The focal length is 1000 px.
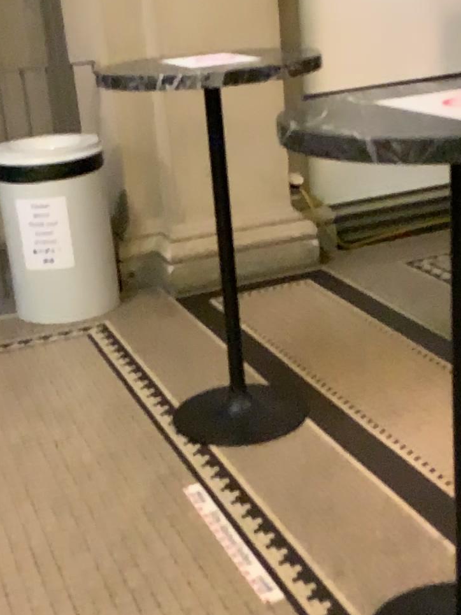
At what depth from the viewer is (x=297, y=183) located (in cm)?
459

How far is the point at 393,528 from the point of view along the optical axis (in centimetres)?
250

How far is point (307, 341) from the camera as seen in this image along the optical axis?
3726 millimetres

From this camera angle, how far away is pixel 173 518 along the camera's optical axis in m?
2.64

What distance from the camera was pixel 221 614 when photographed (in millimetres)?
2249

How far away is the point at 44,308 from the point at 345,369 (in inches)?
54.5

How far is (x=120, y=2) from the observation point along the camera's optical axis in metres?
4.30

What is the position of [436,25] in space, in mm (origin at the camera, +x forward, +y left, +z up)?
(4940, -1023, 1399)

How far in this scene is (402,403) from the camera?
318 centimetres

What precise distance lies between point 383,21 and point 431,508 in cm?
294

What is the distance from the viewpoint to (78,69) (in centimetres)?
484

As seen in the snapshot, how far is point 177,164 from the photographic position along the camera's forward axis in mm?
4409

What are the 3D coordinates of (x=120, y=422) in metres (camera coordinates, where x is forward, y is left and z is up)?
(3.22, 0.35, -0.37)

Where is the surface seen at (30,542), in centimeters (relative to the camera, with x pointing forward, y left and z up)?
(259, 51, -60)
